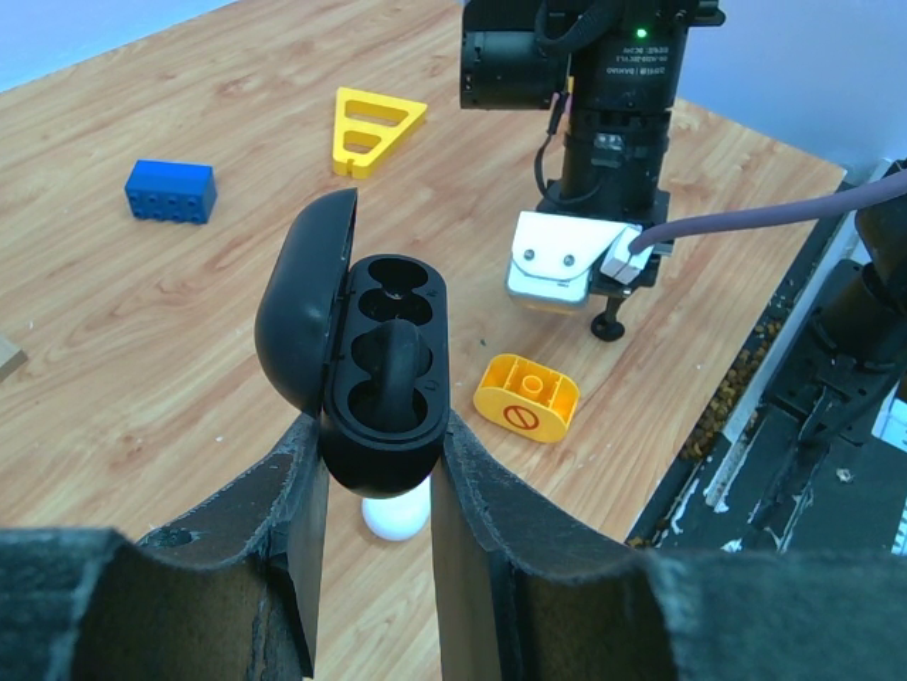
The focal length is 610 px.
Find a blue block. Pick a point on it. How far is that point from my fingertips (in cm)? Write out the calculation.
Where the fingertips would meet: pixel (382, 418), depth ≈ 14.9 cm
Blue block: pixel (170, 187), depth ≈ 49.7 cm
Ahead = object depth - fingertip depth = 49.7 - 14.9 = 34.8 cm
Right of the fingertips ≈ -17.6 cm
Down from the fingertips ≈ -14.7 cm
Total distance = sqrt(ahead^2 + right^2 + down^2) = sqrt(34.8^2 + (-17.6)^2 + (-14.7)^2) = 41.7 cm
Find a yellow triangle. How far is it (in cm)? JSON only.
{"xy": [362, 134], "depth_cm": 59.3}
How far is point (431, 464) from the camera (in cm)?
11.2
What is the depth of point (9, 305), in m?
0.452
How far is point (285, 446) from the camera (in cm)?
11.5
